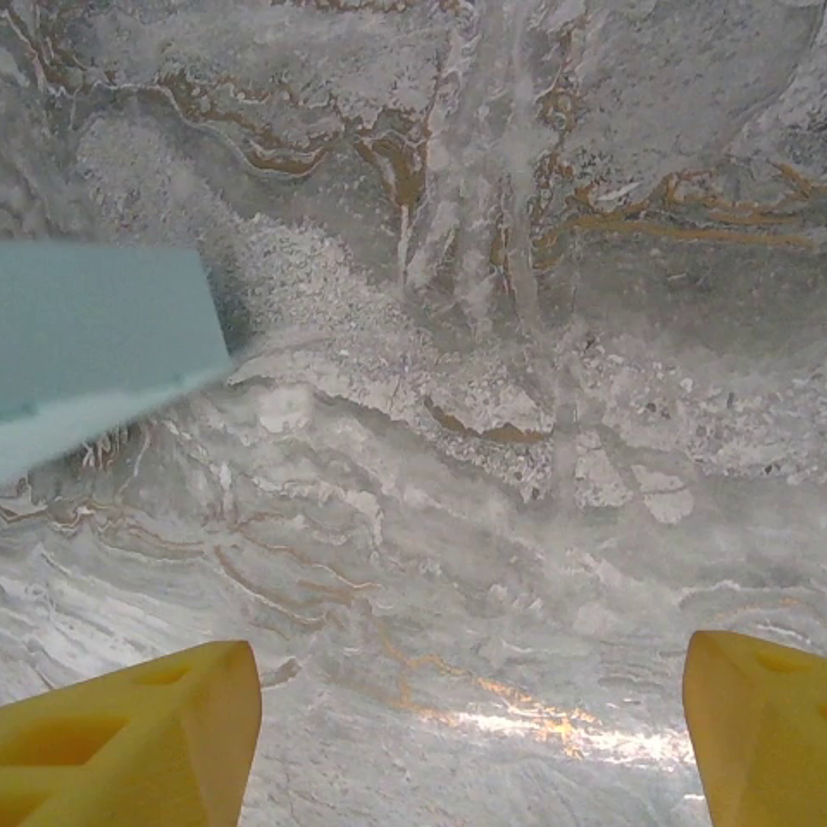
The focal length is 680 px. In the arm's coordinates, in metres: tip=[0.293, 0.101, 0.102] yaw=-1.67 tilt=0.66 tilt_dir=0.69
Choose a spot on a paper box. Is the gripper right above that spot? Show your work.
Paper box: at (49, 343)
Going straight down, the gripper lands at: (636, 552)
Error right in the picture: about -0.119 m
Error up in the picture: about 0.055 m
Picture right, in the arm's axes = (cos(yaw), sin(yaw)) = (cos(-1.67), sin(-1.67)) = (-0.099, -0.995)
Picture up, in the arm's axes = (-sin(yaw), cos(yaw)) = (0.995, -0.099)
Move = error right * picture right + error up * picture up = -0.119 * (-0.099, -0.995) + 0.055 * (0.995, -0.099) = (0.067, 0.113) m
Target = tip + move = (0.293, 0.101) + (0.067, 0.113) = (0.360, 0.214) m
Distance to move = sqrt(0.067^2 + 0.113^2) = 0.131 m
Lined up (within 0.02 m)? 0.131 >= 0.02, so no
